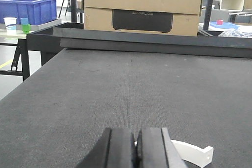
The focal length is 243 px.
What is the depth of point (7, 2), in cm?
145.7
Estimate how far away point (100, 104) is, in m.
0.518
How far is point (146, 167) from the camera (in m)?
0.083
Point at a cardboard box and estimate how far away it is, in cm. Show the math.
Pixel: (142, 4)
Edges: (83, 1), (200, 8)
Size in the image = sqrt((200 - 83)^2 + (8 - 1)^2) = 117 px
Actual size ≈ 45.7 cm
Distance from the camera = focal length * actual size / size in the image = 243 * 45.7 / 117 = 94.9 cm
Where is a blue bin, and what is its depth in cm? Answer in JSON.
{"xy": [16, 8], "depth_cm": 147.0}
